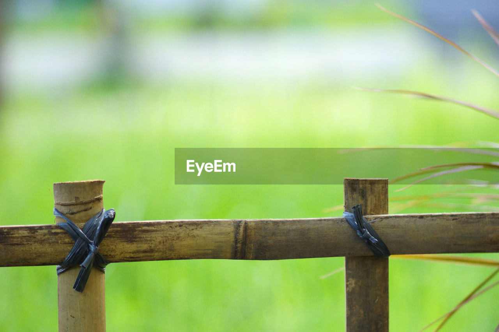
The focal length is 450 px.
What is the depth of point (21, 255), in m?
0.445
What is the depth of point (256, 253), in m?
0.467
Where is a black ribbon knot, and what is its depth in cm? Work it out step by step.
Position in the image: (85, 245)
Endpoints: (75, 289), (103, 209)
Span in the image = sqrt((103 - 75)^2 + (289 - 209)^2) = 85 px
True span ≈ 8.4 cm
Distance from the camera = focal length * true span / span in the image = 450 * 8.4 / 85 = 44.5 cm
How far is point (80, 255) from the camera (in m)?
0.448
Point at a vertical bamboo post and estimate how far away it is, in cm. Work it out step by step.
Position in the image: (94, 290)
Endpoints: (78, 181), (82, 331)
Span in the image = sqrt((82 - 78)^2 + (331 - 181)^2) = 150 px
True span ≈ 15.1 cm
Distance from the camera = focal length * true span / span in the image = 450 * 15.1 / 150 = 45.3 cm
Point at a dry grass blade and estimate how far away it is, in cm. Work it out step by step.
Position in the image: (434, 174)
Endpoints: (388, 182), (482, 166)
Span in the image = sqrt((482 - 388)^2 + (182 - 166)^2) = 95 px
True span ≈ 10.9 cm
Distance from the camera = focal length * true span / span in the image = 450 * 10.9 / 95 = 51.6 cm
